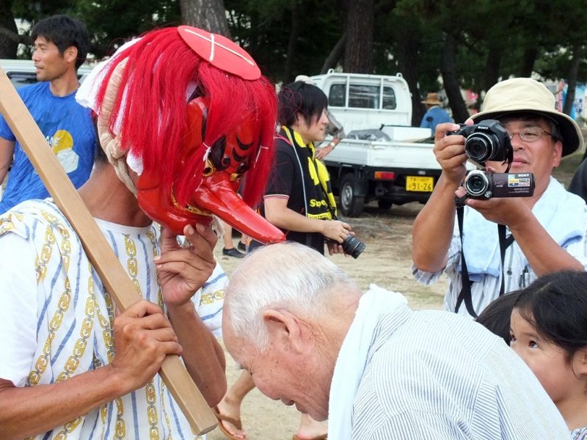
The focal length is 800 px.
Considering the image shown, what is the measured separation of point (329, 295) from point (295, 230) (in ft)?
9.52

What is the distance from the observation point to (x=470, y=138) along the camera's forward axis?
2.50m

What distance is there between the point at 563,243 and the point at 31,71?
9695mm

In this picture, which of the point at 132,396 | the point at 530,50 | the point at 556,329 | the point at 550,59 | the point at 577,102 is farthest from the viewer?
the point at 577,102

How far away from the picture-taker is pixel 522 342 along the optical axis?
2.47 metres

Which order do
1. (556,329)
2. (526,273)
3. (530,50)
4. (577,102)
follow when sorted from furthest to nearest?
(577,102) → (530,50) → (526,273) → (556,329)

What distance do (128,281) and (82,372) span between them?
0.22 meters

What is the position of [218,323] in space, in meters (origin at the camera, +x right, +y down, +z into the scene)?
(-0.19, 0.27, 2.07)

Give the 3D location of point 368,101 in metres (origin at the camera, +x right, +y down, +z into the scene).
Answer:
(1.33, -2.09, 14.17)

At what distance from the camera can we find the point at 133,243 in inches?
73.4

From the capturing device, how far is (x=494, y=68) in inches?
958

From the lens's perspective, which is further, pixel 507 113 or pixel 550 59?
pixel 550 59

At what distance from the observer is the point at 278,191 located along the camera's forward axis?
4.38m

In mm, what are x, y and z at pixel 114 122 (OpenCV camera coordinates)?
(-378, -206, 1699)

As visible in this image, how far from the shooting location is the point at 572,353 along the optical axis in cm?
239

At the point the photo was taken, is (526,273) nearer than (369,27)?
Yes

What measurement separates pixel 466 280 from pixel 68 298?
162 cm

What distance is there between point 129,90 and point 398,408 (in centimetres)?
87

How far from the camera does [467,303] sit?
2.88 meters

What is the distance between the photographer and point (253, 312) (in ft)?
5.05

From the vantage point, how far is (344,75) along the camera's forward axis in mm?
14023

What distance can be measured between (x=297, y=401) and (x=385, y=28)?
2104cm
